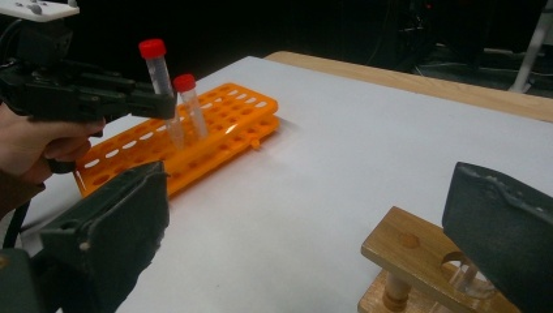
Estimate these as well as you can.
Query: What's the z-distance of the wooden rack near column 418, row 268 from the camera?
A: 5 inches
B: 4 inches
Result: A
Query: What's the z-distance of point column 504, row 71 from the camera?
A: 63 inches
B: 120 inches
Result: A
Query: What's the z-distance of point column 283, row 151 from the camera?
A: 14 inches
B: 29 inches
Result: A
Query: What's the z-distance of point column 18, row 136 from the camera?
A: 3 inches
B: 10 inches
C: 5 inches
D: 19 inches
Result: B
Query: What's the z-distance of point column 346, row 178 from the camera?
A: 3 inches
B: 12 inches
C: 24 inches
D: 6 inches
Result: B
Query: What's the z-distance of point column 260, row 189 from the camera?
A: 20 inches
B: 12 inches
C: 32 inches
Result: B
